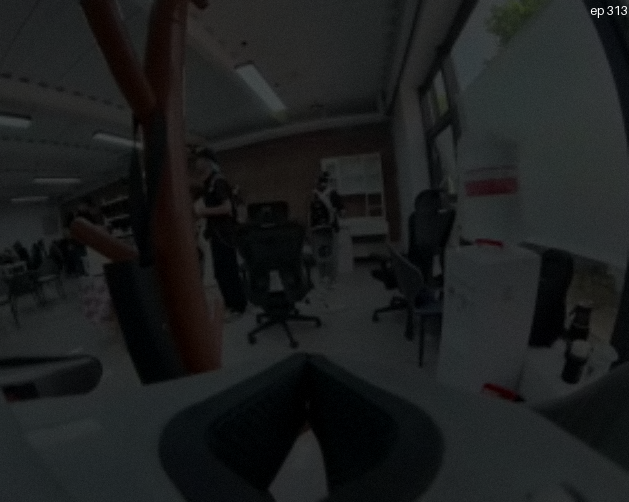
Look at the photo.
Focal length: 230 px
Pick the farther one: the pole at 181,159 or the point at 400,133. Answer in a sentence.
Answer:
From the camera's viewpoint, the farther of the pole at 181,159 and the point at 400,133 is the point at 400,133.
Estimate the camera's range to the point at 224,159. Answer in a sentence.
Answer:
Measured from the camera, the point at 224,159 is 14.1 ft away.
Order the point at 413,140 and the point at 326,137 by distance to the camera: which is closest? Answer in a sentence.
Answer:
The nearer to the camera, of the point at 413,140 and the point at 326,137, is the point at 413,140.
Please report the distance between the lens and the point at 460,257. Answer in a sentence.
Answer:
From the look of it, the point at 460,257 is 2.8 ft from the camera.
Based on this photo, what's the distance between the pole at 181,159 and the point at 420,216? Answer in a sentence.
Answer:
In the real scene, the pole at 181,159 and the point at 420,216 are separated by 5.4 ft, point to point.
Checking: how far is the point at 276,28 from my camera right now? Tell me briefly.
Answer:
The point at 276,28 sits 5.6 ft from the camera.
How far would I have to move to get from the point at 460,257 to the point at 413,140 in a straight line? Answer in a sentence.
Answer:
Going straight from the point at 460,257 to the point at 413,140 covers 8.2 ft.
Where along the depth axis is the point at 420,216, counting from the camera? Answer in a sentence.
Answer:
The point at 420,216 has a depth from the camera of 5.1 ft.
